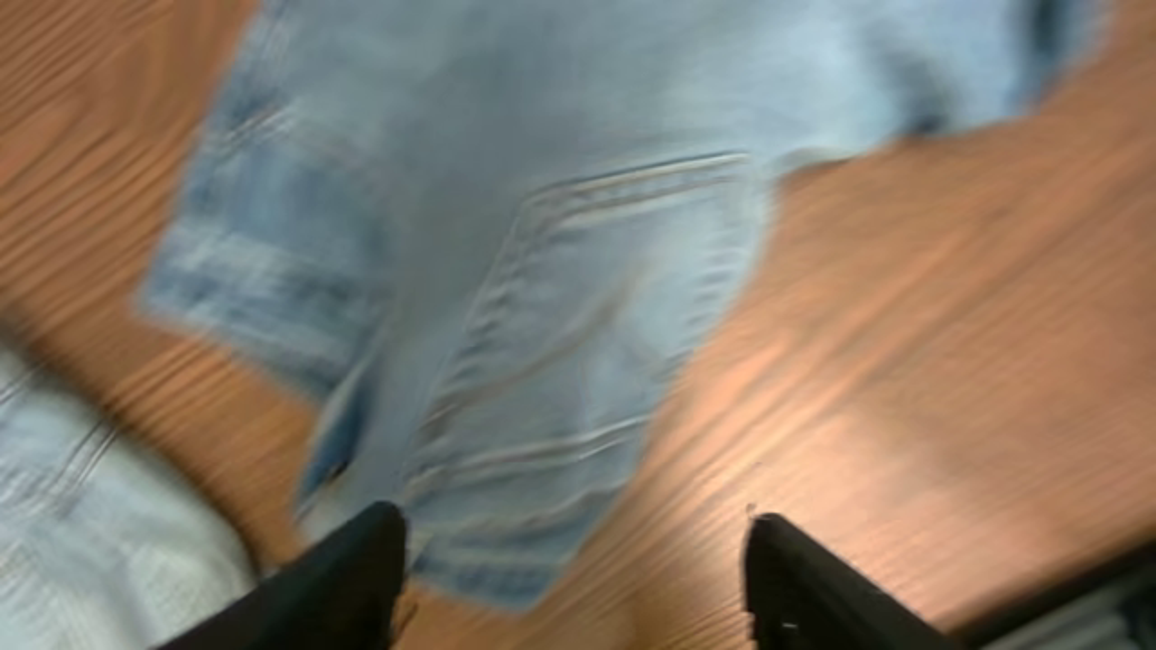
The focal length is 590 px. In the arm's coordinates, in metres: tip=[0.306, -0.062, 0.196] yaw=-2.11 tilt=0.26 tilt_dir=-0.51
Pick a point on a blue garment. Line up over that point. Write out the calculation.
Blue garment: at (463, 242)
Spot straight below the gripper: (581, 316)
Offset right in the picture ≈ -0.058 m
Offset up in the picture ≈ 0.035 m
Picture right, in the arm's axes = (cos(yaw), sin(yaw)) = (cos(-2.11), sin(-2.11)) = (-0.513, -0.858)
Picture up, in the arm's axes = (-sin(yaw), cos(yaw)) = (0.858, -0.513)
Move = offset right · picture right + offset up · picture up = -0.058 · (-0.513, -0.858) + 0.035 · (0.858, -0.513) = (0.060, 0.032) m
Goal = tip + move = (0.306, -0.062) + (0.060, 0.032) = (0.366, -0.030) m
Distance to move = √(0.060² + 0.032²) = 0.068 m
Already lined up (within 0.02 m)? 0.068 ≥ 0.02, so no
